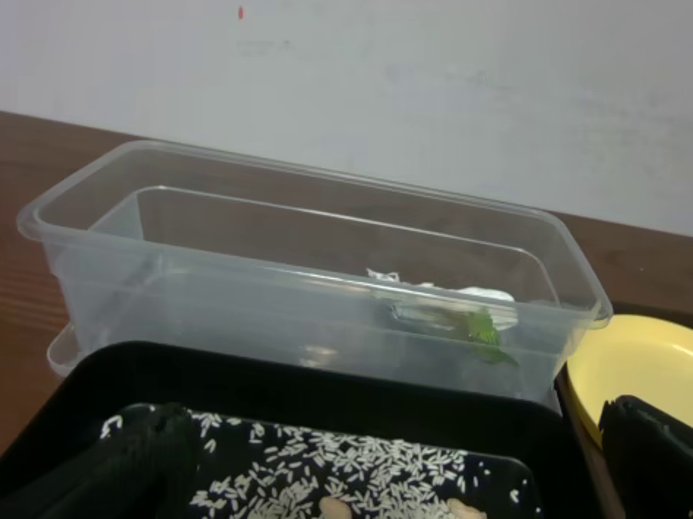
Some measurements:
How far must the end effector move forward until its tips are level with the plate seen at (646, 358)? Measure in m. Roughly is fine. -> I'd say 0.24 m.
Side offset from my fingertips to the plate seen at (646, 358)? Measure in m. Roughly is fine. -> Roughly 0.20 m right for the plate seen at (646, 358).
